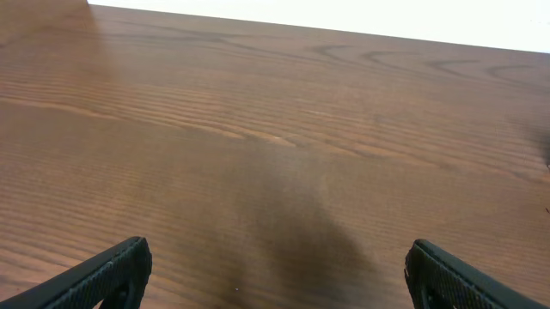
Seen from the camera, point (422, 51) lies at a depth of 51.3 cm.
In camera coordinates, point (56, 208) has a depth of 26.0 cm.
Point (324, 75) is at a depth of 44.1 cm.
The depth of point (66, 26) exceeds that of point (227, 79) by 11.8 cm.
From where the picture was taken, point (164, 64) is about 45.0 cm away.
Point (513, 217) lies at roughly 26.7 cm from the camera.
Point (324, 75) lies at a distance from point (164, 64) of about 25.8 cm.
